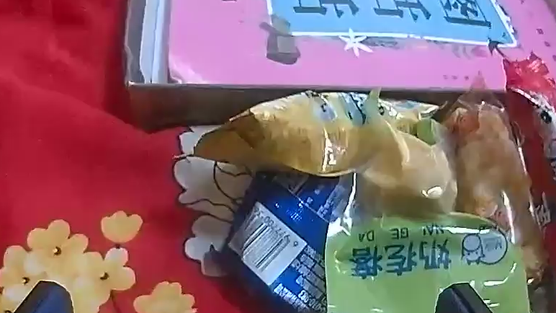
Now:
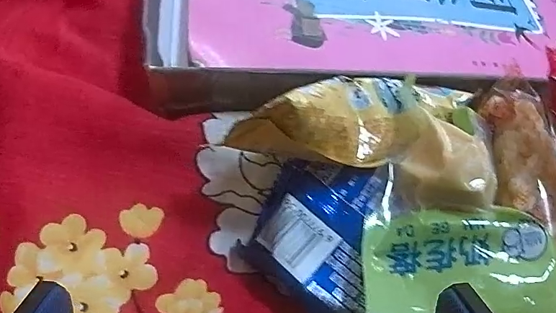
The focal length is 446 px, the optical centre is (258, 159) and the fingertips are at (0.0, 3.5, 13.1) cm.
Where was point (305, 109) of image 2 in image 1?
[268, 121]
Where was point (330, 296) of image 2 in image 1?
[296, 297]
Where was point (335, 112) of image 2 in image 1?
[299, 124]
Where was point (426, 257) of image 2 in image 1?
[387, 261]
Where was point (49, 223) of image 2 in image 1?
[35, 228]
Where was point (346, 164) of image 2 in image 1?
[311, 173]
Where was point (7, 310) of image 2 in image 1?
out of view
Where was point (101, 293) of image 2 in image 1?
[83, 294]
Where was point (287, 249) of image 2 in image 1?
[255, 253]
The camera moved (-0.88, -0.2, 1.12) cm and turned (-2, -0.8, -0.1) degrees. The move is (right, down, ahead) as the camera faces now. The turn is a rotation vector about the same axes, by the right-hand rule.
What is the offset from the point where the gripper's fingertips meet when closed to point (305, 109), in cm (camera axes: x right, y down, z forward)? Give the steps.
Match in image 1: (268, 121)
Lens distortion: small
Without the rotation = (268, 121) rotated by (2, 0.8, 0.1) degrees = (274, 105)
Disparity in x = 274 − 305 = -31 px
Pixels from centre = 274 − 258 = 16 px
Depth = (focal length × move right − pixels from centre × move ahead) / disparity = (446 × (-0.88) − 16 × 1.12) / (-31) = (-392.48 − 17.92) / (-31) = -410.4 / (-31) = 13.2 cm
Right of the camera = (x − centre x) × depth / focal length = (305 − 258) × 13.2 / 446 = 1.4 cm
Down from the camera = (y − centre y) × depth / focal length = (109 − 159) × 13.2 / 446 = -1.5 cm
From the fingertips = (right, down, depth) − fingertips = (1.4, -1.5, 13.2) − (0.0, 3.5, 13.1) = (1.4, -5.0, 0.1) cm
Between the fingers? no
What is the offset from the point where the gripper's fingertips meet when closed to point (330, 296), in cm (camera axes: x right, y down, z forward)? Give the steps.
Match in image 1: (296, 297)
Lens distortion: too large to triangulate
Estimated depth ≈ 14.5 cm
Right of the camera ≈ 2.5 cm
Down from the camera ≈ 4.6 cm
From the fingertips = (right, down, depth) − fingertips = (2.5, 4.6, 14.5) − (0.0, 3.5, 13.1) = (2.5, 1.1, 1.4) cm
Between the fingers? maybe
